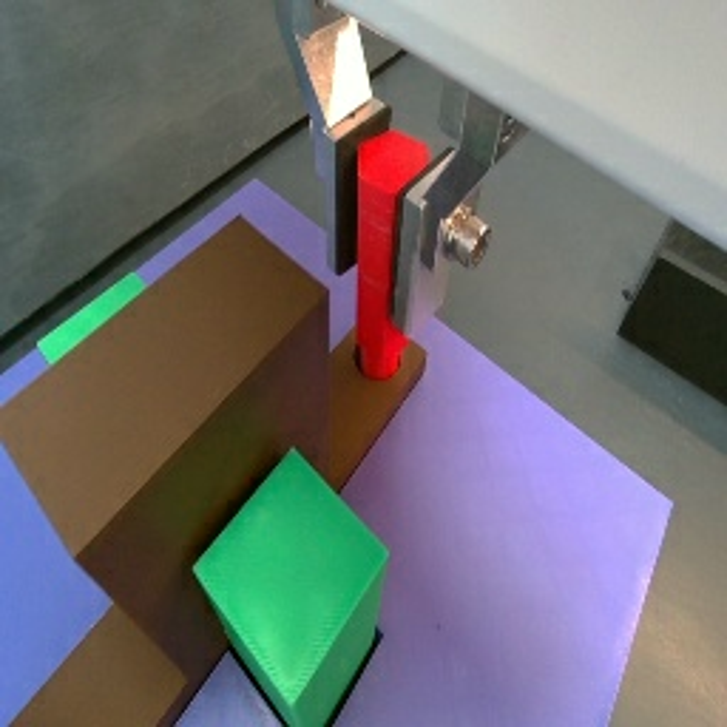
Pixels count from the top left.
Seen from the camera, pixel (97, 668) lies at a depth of 121 mm.
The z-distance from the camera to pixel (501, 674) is 135 mm.
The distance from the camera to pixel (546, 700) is 132 mm.
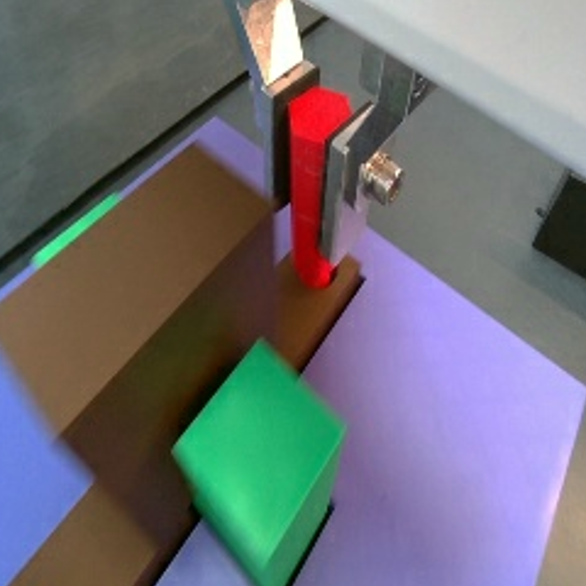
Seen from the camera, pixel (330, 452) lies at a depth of 91 mm.
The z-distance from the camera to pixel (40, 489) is 137 mm.
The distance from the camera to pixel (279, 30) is 126 mm.
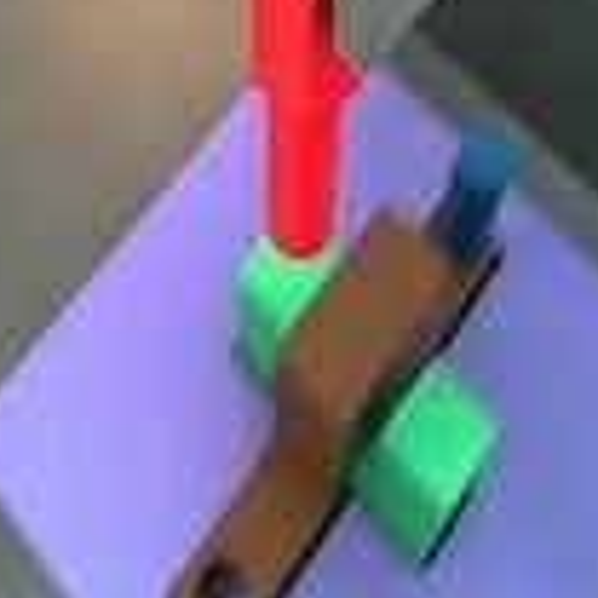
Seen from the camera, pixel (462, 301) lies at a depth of 404 mm.
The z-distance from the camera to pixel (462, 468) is 320 mm.
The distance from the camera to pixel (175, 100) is 489 mm.
